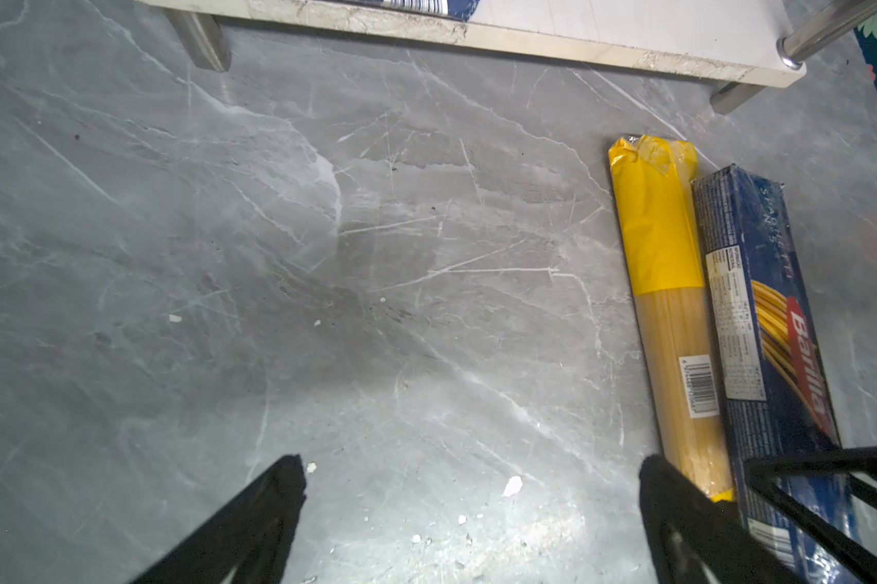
<question>Teleop check — nudging the hand 0.2 meters forward, would it still be short of the blue bag at column 759, row 298? (yes/no)</question>
<answer>No</answer>
<question>Teleop check — nudging the hand 0.09 meters forward, would it still be short of the loose yellow bag at column 663, row 266? (yes/no)</question>
<answer>Yes</answer>
<question>Should the hand be moved left or right to match up with the blue bag at column 759, row 298? Use a full sentence.</question>
<answer>Measured against the claw, the blue bag at column 759, row 298 lies right.</answer>
<question>Tell me which way, left or right, the TCP should go for the loose yellow bag at column 663, row 266. Use a full sentence.</question>
<answer>Compared with the jaws, the loose yellow bag at column 663, row 266 is off to the right.</answer>
